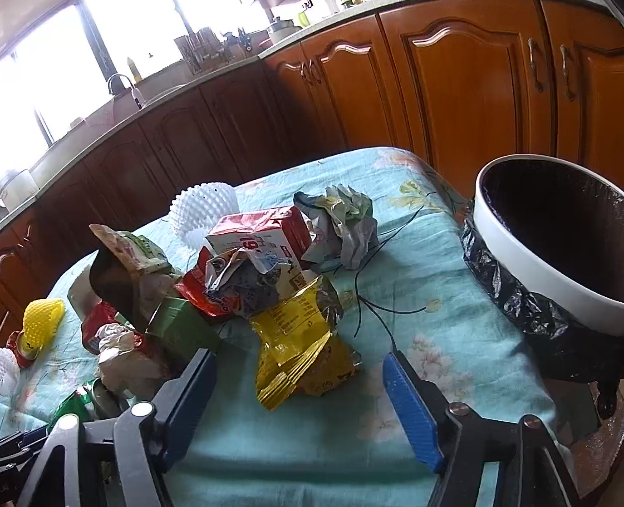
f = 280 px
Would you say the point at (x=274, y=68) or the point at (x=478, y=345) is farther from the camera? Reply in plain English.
The point at (x=274, y=68), I'd say.
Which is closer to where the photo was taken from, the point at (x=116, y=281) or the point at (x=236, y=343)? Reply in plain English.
I'd say the point at (x=116, y=281).
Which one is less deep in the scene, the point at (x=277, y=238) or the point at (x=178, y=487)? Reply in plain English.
Looks like the point at (x=178, y=487).
